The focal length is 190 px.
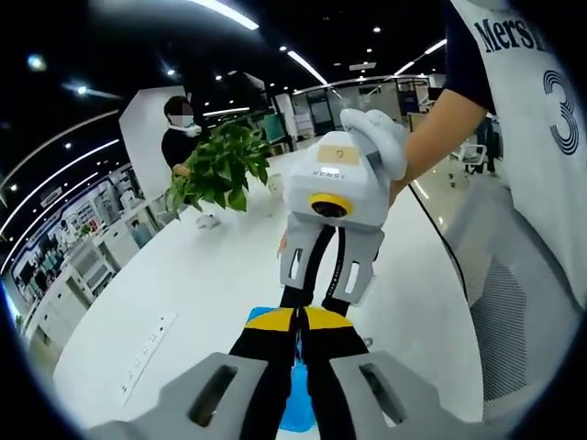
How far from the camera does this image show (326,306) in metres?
0.143

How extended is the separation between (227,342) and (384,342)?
10.05 inches

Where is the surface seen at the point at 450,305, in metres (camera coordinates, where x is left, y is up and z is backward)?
(-0.243, -0.132, -0.213)

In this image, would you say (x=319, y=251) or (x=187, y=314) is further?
(x=187, y=314)

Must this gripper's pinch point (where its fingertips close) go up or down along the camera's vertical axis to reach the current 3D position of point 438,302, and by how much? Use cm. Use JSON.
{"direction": "down", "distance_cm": 7.0}

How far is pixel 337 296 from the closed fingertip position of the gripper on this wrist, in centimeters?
3.8

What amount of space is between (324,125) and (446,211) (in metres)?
5.310

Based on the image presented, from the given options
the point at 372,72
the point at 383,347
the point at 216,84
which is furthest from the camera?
the point at 372,72

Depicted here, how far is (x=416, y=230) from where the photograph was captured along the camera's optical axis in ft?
1.284

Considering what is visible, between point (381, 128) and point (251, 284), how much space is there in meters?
0.378

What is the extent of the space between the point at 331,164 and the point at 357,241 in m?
0.072

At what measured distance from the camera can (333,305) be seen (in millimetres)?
141

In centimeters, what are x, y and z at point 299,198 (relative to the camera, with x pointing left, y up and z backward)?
(-0.1, 1.5, -12.4)

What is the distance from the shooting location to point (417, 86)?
402.9 cm

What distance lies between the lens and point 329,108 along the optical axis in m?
5.495

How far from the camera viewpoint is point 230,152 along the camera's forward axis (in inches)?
20.03

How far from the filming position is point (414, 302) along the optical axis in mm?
249

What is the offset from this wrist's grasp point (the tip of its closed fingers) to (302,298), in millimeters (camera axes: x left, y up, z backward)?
(-1, -4, -35)

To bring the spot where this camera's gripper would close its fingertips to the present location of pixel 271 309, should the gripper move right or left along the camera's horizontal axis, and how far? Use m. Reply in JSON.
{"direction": "left", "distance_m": 0.041}

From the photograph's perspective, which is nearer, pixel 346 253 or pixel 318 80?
pixel 346 253

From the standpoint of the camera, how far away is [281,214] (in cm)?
64.8

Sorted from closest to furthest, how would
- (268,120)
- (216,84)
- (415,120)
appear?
(268,120) → (216,84) → (415,120)

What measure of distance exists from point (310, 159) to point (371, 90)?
6.661 meters

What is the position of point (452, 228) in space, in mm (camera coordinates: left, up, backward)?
(-328, -14, -312)

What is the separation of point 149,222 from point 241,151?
3.327 metres

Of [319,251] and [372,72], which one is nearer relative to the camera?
[319,251]

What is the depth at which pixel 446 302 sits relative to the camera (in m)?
0.222
